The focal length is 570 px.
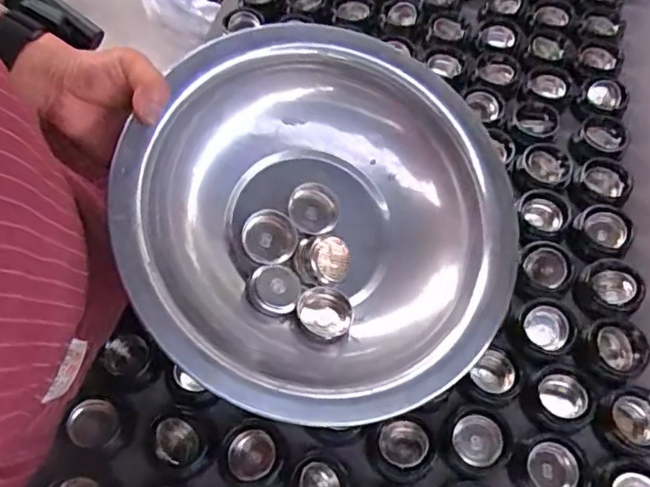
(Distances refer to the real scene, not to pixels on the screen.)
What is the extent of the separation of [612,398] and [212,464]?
391 millimetres

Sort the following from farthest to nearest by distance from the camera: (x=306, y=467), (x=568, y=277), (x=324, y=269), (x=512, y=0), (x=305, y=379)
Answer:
1. (x=512, y=0)
2. (x=568, y=277)
3. (x=306, y=467)
4. (x=324, y=269)
5. (x=305, y=379)

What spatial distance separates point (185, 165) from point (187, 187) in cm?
1.8

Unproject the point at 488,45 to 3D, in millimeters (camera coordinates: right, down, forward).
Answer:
(240, -292, 835)

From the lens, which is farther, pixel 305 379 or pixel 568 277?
pixel 568 277

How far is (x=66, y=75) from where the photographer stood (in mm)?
405

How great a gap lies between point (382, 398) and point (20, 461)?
0.936 feet

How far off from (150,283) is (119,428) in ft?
0.749

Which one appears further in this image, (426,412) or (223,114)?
(426,412)

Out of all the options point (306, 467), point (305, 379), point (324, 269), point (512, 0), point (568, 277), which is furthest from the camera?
point (512, 0)

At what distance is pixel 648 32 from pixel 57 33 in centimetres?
94.9

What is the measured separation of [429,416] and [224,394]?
261 millimetres

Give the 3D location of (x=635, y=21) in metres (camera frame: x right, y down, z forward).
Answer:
(0.527, -0.377, 0.963)

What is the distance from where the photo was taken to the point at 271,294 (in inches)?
17.77

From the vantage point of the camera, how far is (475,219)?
45.2 cm

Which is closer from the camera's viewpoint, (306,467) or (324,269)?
(324,269)

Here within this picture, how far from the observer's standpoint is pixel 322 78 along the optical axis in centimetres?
48.3

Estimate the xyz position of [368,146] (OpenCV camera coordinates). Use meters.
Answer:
(0.038, -0.085, 0.494)

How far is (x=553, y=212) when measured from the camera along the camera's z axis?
672 mm

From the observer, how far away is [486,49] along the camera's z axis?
830 mm

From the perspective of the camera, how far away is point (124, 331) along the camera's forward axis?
57.6cm

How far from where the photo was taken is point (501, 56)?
807 mm

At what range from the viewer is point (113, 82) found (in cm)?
40.6
